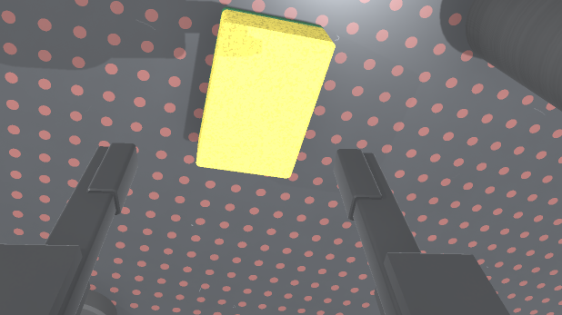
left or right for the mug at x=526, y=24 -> right
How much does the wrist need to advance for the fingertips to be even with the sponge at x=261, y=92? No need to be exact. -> approx. 4 in
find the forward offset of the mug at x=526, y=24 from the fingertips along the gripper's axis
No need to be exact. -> approx. 4 in
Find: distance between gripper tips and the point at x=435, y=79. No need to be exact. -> approx. 9 in
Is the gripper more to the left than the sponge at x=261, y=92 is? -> yes
